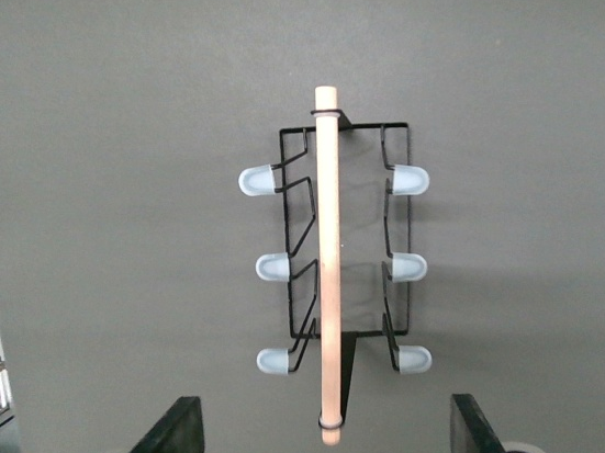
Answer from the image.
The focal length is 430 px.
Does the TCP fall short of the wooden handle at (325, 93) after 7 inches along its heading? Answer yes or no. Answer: No.
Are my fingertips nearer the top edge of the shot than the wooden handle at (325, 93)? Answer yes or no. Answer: No.
